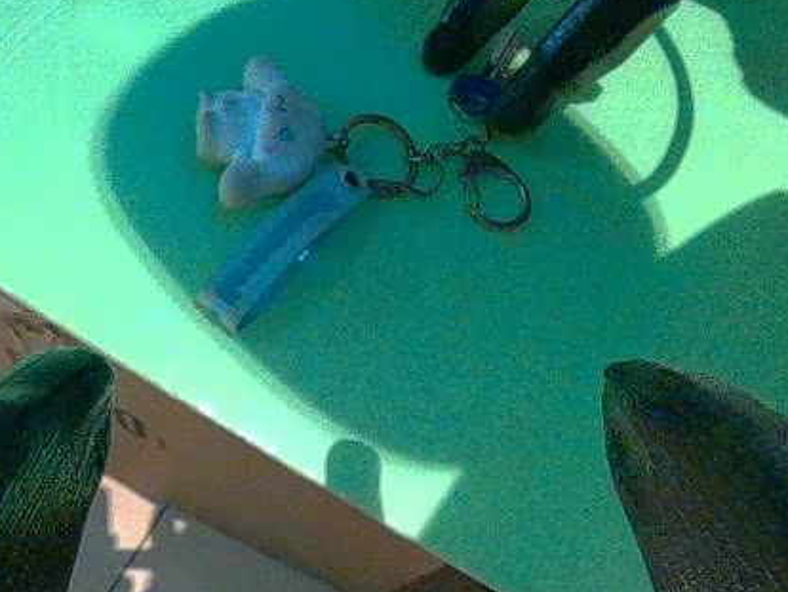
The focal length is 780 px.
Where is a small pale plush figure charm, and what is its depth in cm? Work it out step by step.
Location: (259, 132)
Endpoints: (200, 159), (312, 103)
Span in pixels = sqrt((312 - 200)^2 + (159 - 103)^2) = 125 px
Actual span: about 3.6 cm
Distance from the camera = focal length * actual span / span in pixels = 780 * 3.6 / 125 = 22.5 cm
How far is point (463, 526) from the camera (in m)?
0.19
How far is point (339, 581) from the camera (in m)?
0.67
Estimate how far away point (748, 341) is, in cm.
22.4
